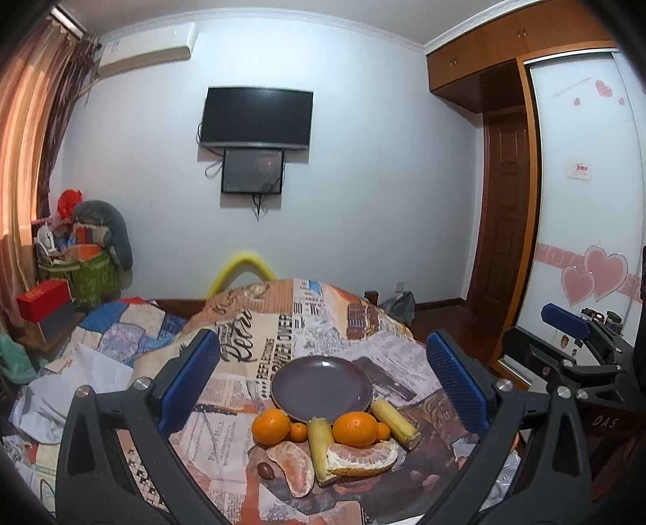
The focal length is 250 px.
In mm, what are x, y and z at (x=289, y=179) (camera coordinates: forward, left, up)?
(1611, 229, 544)

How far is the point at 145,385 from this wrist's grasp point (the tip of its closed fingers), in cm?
9.3

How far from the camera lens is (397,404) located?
0.400 meters

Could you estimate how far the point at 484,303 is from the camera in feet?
6.612

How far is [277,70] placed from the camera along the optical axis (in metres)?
1.372

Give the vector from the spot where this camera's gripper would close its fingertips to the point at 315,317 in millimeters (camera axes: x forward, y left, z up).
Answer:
(657, 25, -149)

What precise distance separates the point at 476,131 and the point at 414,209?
1211mm

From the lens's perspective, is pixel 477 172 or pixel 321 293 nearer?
pixel 321 293

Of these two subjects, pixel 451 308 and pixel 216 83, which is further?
pixel 451 308

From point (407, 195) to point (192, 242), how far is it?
1664mm

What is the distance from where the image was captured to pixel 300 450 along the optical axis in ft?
0.893

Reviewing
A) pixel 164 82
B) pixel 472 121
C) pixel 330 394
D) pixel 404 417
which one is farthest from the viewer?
pixel 472 121

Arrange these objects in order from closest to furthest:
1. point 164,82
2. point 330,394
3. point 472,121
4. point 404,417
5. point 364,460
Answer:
point 364,460 → point 404,417 → point 330,394 → point 164,82 → point 472,121

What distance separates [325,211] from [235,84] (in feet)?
3.767

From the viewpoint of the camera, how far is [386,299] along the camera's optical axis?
6.796 feet

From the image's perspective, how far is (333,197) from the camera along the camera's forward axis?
172.7 centimetres

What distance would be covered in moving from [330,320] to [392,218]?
4.473ft

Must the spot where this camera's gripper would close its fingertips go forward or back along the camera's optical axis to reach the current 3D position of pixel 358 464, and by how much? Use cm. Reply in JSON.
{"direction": "forward", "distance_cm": 11.0}

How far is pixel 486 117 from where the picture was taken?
5.818 feet

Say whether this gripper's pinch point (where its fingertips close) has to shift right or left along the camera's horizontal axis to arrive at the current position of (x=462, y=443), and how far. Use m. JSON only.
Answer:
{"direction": "right", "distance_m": 0.237}

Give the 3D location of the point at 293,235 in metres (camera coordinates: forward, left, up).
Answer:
(1.713, 0.210, 0.175)

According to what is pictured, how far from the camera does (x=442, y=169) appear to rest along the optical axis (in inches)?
75.81

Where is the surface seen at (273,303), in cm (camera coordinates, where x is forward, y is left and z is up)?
(81.0, 16.8, -14.4)

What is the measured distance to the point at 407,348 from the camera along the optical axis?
60.9cm

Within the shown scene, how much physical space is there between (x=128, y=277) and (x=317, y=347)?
1638 millimetres

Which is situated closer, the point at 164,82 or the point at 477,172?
the point at 164,82

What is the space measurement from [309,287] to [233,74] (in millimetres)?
1562
